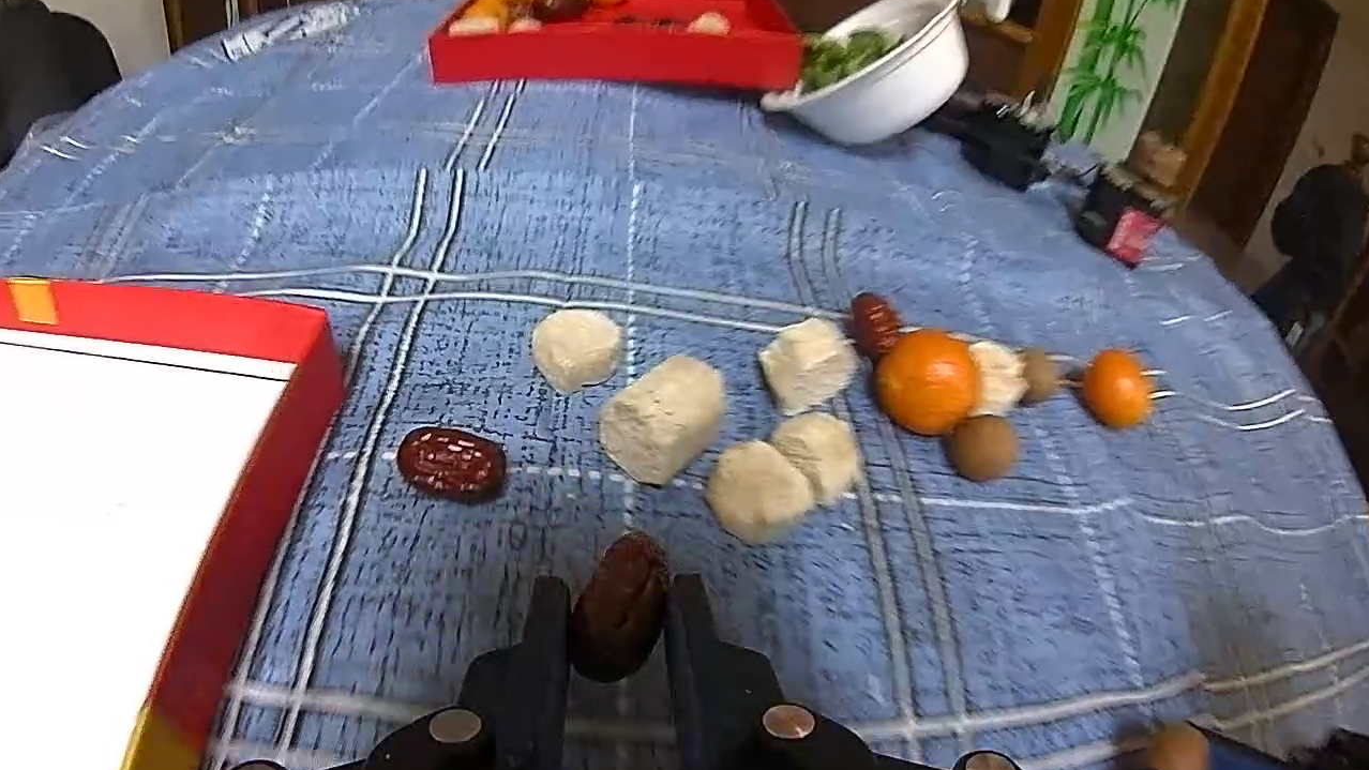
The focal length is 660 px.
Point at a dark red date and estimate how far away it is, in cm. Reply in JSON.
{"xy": [621, 605], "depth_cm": 11.9}
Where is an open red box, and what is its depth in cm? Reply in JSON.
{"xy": [212, 327], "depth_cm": 17.7}
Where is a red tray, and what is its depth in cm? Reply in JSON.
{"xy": [621, 54], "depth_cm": 36.1}
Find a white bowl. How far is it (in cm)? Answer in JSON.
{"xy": [894, 72], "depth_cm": 28.9}
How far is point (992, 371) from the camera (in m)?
0.21
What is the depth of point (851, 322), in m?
0.24
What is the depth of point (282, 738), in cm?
12.2
